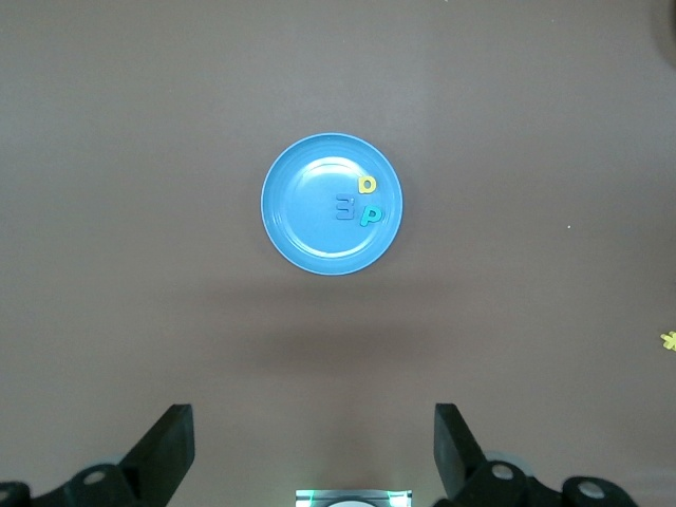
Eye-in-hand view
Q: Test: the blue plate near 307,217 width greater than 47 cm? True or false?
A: False
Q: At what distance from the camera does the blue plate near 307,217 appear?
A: It's 59 cm away.
